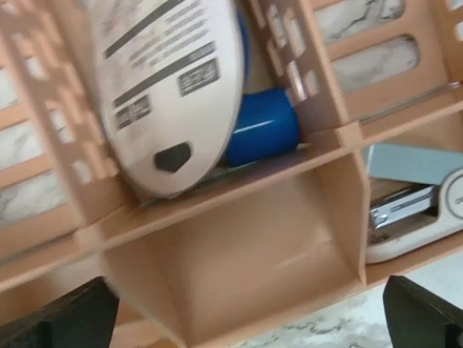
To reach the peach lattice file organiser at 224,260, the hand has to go left.
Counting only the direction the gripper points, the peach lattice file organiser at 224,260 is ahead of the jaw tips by 0.034 m.
